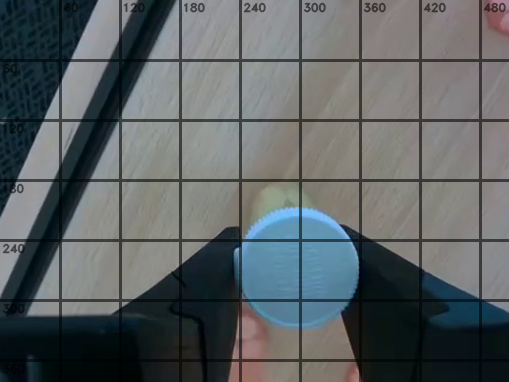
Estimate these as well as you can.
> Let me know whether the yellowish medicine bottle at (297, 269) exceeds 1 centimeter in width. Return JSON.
{"estimate": true}
